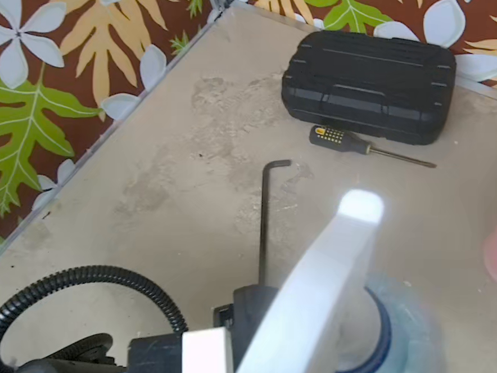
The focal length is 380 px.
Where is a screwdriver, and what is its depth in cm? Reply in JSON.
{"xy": [329, 138], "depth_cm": 57.3}
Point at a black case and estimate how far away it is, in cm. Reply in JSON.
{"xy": [374, 86], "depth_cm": 54.3}
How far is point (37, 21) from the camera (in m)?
0.563
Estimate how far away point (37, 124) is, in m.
0.622
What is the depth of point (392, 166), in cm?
56.3
